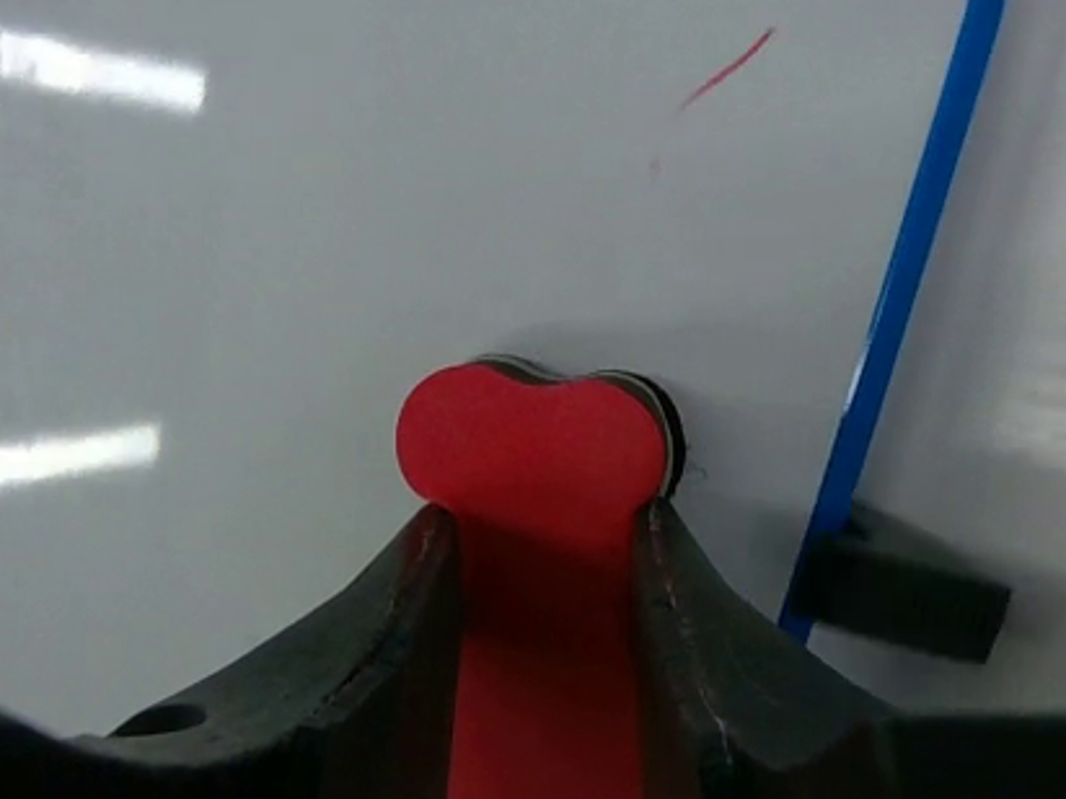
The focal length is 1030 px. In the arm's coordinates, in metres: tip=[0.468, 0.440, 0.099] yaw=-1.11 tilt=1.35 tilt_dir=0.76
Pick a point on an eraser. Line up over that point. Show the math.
Eraser: pixel (531, 458)
Where the gripper would land: (551, 524)
Error right in the image ≈ 0.014 m
Error up in the image ≈ 0.004 m
Image right, in the arm's axes = (cos(yaw), sin(yaw)) = (cos(-1.11), sin(-1.11)) = (0.445, -0.896)
Image up, in the arm's axes = (-sin(yaw), cos(yaw)) = (0.896, 0.445)
Move = error right * image right + error up * image up = 0.014 * (0.445, -0.896) + 0.004 * (0.896, 0.445) = (0.010, -0.011) m
Goal = tip + move = (0.468, 0.440) + (0.010, -0.011) = (0.478, 0.429) m
Length of the move = sqrt(0.010^2 + (-0.011)^2) = 0.015 m
Lined up before moving (within 0.02 m)? 0.015 < 0.02, so yes
